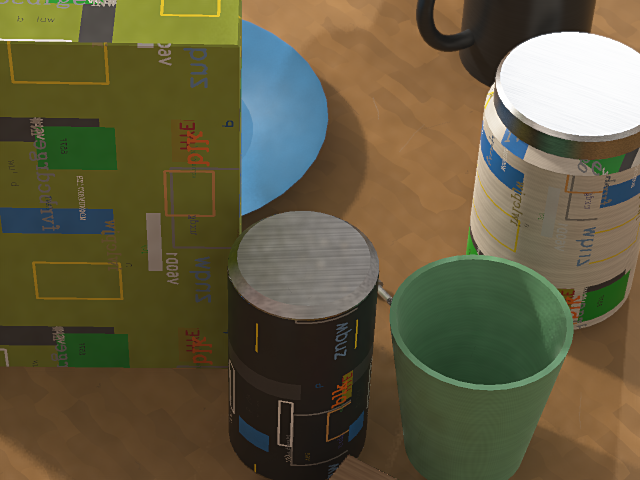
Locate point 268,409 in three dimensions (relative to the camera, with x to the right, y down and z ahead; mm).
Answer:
(-23, 76, 809)

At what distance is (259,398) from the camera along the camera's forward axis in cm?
80.7

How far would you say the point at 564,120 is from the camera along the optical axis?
2.747 ft

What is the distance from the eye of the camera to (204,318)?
87.1cm

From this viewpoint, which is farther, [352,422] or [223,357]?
[223,357]

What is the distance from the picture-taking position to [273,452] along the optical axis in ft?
2.721

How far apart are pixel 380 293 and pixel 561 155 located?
0.141 metres

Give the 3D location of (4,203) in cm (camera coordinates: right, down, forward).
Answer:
(-14.2, -1.6, 81.5)

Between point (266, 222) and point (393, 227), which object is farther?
point (393, 227)

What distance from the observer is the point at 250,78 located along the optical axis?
3.428 feet

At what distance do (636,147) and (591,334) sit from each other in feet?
0.397

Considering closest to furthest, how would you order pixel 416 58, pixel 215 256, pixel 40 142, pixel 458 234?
pixel 40 142 → pixel 215 256 → pixel 458 234 → pixel 416 58

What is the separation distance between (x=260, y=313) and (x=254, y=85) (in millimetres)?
299

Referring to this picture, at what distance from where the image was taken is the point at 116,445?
86.1 centimetres

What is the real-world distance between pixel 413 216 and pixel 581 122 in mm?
165

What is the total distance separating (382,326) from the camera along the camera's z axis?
92.2 cm

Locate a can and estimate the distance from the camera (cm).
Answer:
(300,344), 77.4 cm

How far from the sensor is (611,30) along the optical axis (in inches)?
43.38
